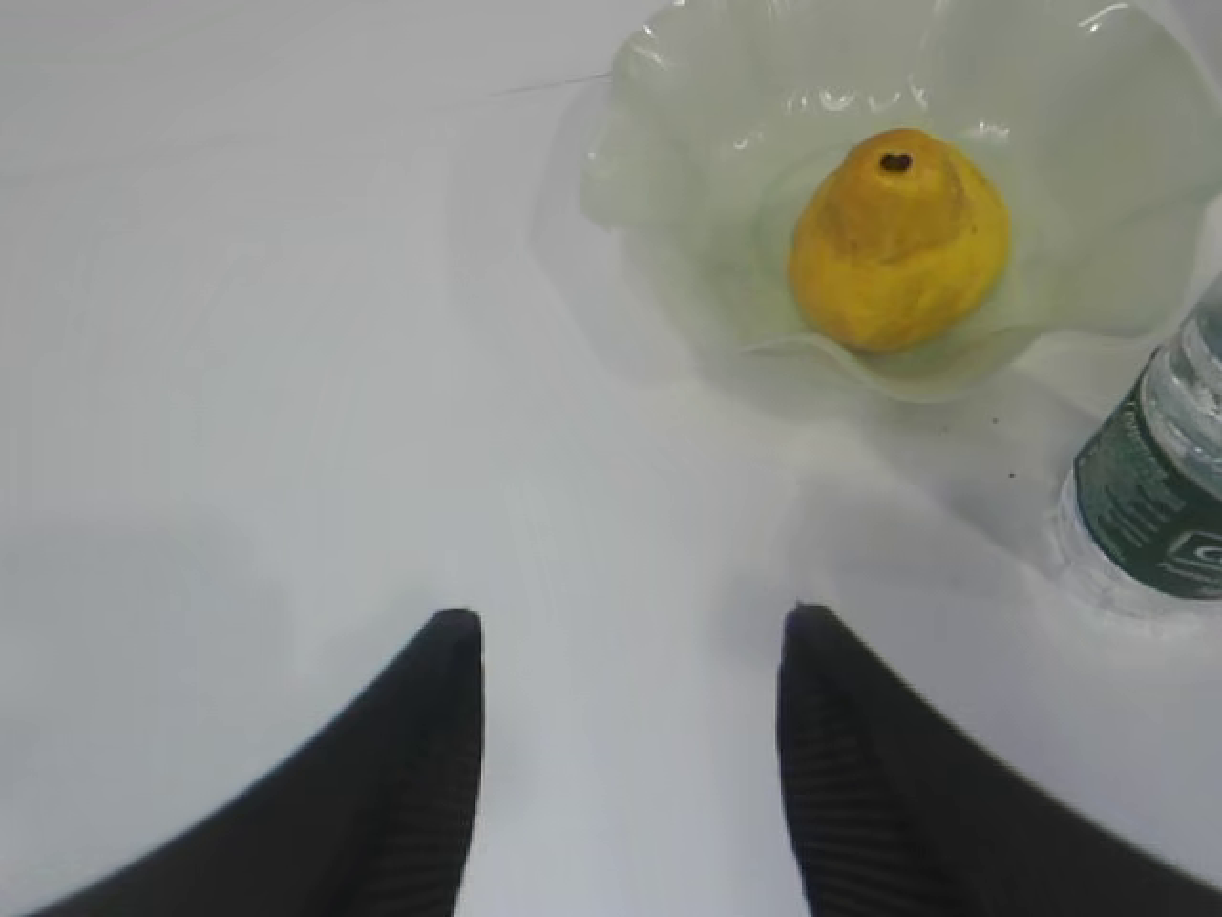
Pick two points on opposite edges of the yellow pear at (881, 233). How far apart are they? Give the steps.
Physical span ≈ 6.8 cm
Opposite edges: (825, 182), (968, 313)
Apparent span = sqrt((968 - 825)^2 + (313 - 182)^2) = 194 px
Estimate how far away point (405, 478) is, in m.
0.346
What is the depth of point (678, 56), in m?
0.373
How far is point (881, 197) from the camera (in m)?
0.285
